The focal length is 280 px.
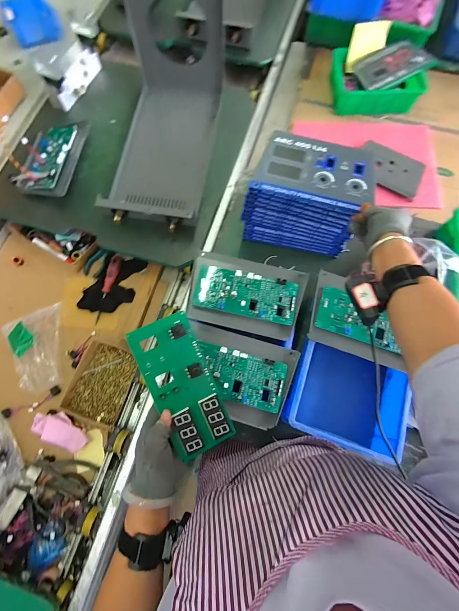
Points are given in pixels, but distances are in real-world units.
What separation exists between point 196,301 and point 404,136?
81.4cm

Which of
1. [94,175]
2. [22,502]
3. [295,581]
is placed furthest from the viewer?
[94,175]

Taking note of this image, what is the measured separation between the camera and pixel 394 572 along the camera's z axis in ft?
0.590

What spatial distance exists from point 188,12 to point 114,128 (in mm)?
431

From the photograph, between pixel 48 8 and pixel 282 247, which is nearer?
pixel 282 247

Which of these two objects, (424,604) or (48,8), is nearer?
(424,604)

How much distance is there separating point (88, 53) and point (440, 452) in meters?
1.164

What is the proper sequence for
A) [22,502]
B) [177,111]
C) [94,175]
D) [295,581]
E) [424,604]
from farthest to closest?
1. [177,111]
2. [94,175]
3. [22,502]
4. [295,581]
5. [424,604]

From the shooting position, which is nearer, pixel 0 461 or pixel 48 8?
pixel 0 461

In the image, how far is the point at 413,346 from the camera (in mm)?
351

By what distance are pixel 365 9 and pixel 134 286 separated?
965mm

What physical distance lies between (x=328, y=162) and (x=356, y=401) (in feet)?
1.539

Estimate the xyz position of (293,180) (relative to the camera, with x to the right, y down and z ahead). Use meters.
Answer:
(0.116, -0.230, 0.526)

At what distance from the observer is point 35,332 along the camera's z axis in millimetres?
637

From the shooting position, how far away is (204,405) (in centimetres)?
38.3

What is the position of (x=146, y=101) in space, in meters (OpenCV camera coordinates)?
(-0.244, -0.592, 0.818)

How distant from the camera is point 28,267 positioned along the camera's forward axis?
733 mm

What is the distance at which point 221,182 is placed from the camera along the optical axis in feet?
2.435

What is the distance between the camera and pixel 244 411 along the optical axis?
47.9 centimetres

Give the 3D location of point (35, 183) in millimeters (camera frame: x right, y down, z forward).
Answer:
(-490, -304, 686)

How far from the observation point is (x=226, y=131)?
78.1 cm

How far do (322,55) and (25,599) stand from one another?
1.529 m

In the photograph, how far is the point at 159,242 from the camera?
683 millimetres
